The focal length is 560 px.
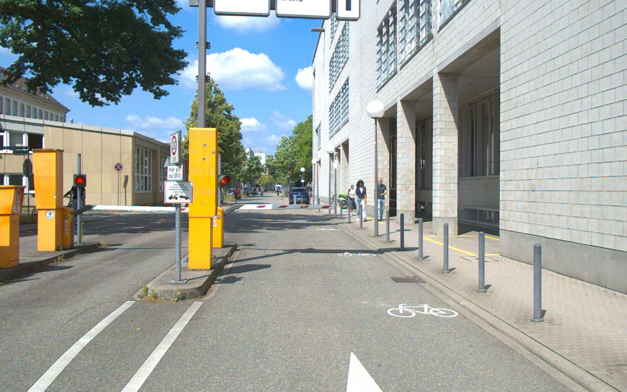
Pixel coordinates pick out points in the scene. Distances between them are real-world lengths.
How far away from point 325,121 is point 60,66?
37.0 m

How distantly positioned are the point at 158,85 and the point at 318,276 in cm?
1818

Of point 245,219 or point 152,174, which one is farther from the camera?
point 152,174

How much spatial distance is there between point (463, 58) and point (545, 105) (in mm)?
5280

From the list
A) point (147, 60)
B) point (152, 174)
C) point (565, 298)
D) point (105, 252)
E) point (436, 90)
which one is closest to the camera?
point (565, 298)

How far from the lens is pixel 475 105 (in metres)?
22.5

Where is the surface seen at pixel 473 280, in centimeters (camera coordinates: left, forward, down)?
(-257, 896, 129)

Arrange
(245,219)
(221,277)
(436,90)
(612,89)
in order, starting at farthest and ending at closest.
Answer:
(245,219) > (436,90) > (221,277) > (612,89)

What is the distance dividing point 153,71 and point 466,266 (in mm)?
16867

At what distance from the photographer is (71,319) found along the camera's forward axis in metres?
6.34

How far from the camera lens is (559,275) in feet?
30.2

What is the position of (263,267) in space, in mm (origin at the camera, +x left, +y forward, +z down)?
(934, 10532, 1283)

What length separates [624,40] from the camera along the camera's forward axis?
7.79 m

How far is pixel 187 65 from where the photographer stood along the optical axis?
2136cm

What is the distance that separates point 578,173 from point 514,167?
2.50 meters

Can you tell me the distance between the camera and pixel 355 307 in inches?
281

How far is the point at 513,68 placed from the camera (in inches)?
454

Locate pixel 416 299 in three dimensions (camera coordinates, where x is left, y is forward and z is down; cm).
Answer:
(-145, 786, 138)

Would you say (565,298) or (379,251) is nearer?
(565,298)

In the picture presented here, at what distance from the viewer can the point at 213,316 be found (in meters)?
6.50

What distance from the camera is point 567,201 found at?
9.38m

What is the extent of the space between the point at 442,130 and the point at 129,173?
84.9ft

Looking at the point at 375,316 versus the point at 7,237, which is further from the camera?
the point at 7,237
